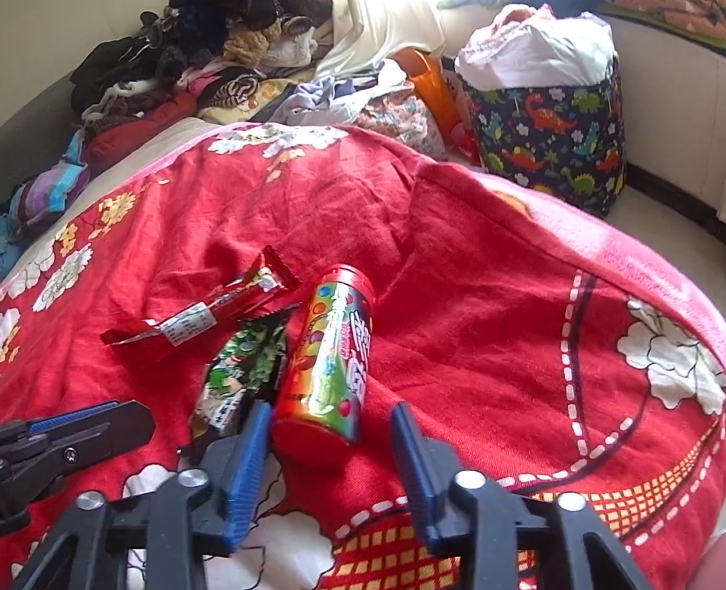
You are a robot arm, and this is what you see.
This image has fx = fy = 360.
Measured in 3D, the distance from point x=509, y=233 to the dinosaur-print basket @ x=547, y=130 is 0.860 meters.
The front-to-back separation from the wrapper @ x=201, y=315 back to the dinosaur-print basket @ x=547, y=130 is 0.622 meters.
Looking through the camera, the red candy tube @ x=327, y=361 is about 0.125 meters away.
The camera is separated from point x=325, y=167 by 0.274 meters.
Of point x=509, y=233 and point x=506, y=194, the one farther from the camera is point x=506, y=194.
